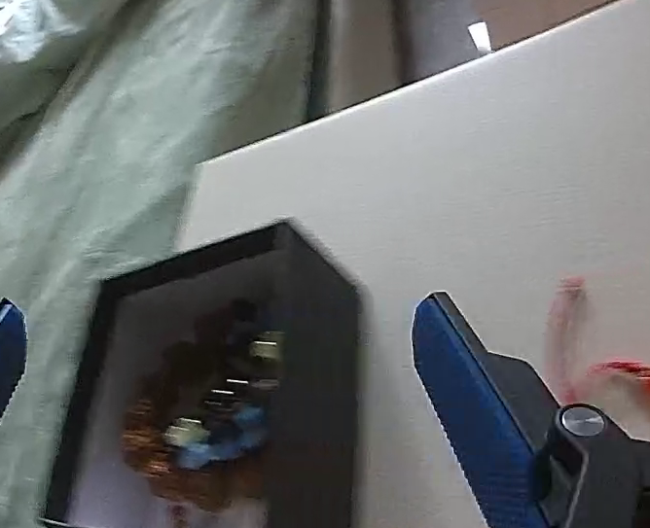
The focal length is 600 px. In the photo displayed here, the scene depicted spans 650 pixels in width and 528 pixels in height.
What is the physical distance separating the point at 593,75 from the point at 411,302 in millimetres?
125

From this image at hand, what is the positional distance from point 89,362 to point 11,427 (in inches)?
6.06

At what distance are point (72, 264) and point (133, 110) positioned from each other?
156 mm

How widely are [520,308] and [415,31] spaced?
3.079 feet

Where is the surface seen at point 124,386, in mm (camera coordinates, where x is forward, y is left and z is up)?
(246, 84, -55)

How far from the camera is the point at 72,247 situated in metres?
0.408

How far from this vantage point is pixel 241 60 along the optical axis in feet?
1.544

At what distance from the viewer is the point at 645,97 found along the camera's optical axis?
213 mm

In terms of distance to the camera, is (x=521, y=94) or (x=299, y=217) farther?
(x=299, y=217)

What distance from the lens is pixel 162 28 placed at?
0.540 metres

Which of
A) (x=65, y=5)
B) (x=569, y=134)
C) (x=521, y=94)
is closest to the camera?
(x=569, y=134)

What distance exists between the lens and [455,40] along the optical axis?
0.965 meters

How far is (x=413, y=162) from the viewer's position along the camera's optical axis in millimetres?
273

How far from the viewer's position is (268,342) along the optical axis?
8.98 inches

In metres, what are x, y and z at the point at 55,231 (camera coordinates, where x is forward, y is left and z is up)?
(0.439, 0.211, 0.021)

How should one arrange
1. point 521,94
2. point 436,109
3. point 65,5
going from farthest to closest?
point 65,5 > point 436,109 > point 521,94

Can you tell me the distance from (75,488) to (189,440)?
0.054 metres

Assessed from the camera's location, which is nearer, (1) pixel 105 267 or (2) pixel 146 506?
(2) pixel 146 506

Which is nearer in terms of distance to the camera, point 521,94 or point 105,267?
point 521,94

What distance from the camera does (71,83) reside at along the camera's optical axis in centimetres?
58.3

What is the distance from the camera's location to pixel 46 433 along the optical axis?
0.318 metres

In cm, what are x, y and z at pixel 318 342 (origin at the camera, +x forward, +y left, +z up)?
(20.4, 0.2, -2.7)

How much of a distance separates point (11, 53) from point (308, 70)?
0.356 metres
